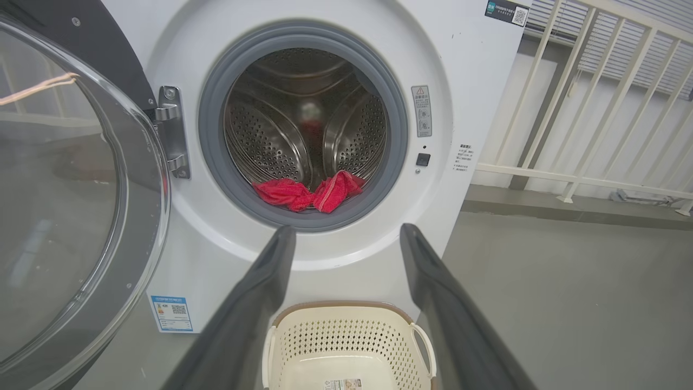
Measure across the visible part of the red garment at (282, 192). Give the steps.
Real size ≈ 6.1 cm
Endpoints: (278, 205), (287, 178)
Size in pixels = √((287 − 278)² + (205 − 178)²) = 28 px
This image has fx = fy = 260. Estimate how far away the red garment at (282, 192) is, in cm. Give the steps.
Depth = focal length × real size / size in pixels = 260 × 6.1 / 28 = 56.6 cm
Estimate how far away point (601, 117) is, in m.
1.458
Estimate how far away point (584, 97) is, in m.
1.389
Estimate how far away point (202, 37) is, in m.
0.351
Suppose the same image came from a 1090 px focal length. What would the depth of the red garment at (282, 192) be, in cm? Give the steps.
Depth = focal length × real size / size in pixels = 1090 × 6.1 / 28 = 237.5 cm
